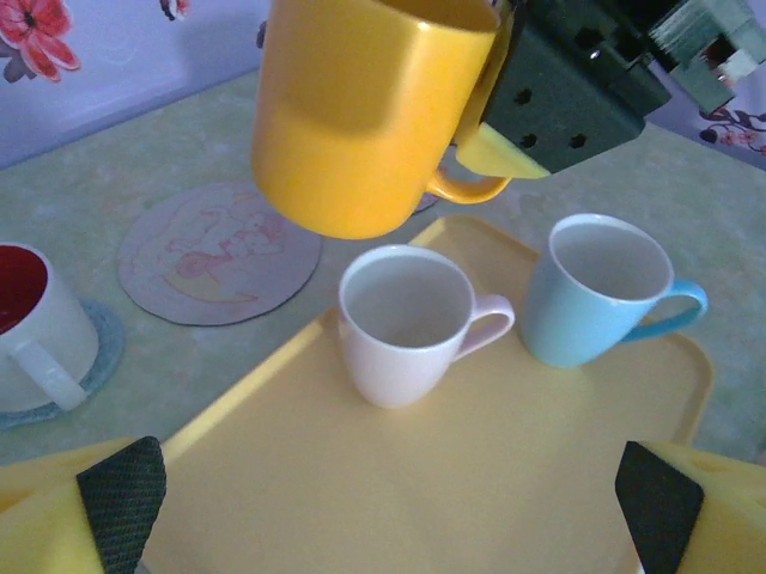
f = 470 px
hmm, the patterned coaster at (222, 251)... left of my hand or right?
left
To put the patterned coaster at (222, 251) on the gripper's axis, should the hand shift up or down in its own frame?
down
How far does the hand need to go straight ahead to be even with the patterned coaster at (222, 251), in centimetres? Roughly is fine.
32 cm
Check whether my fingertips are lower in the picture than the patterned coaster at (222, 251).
yes
